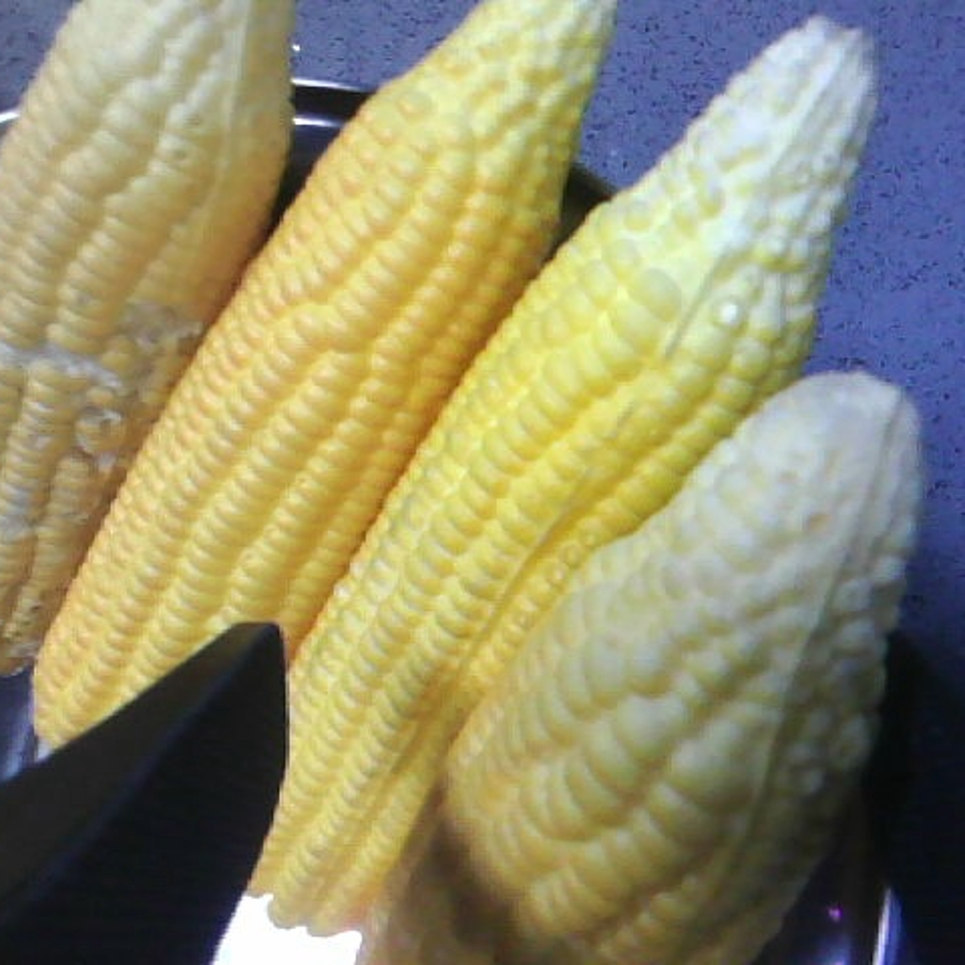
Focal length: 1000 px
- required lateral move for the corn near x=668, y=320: right
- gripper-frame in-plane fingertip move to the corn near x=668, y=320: 0.01 metres to the right, 0.04 metres up
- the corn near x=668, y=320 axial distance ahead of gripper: 0.02 metres
